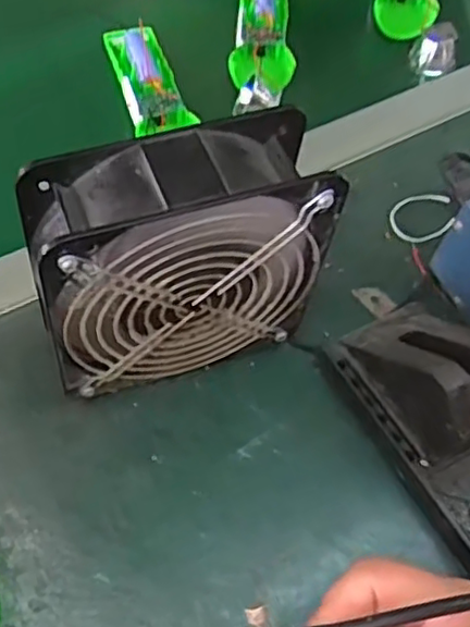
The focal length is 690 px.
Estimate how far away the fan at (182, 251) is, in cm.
37.2
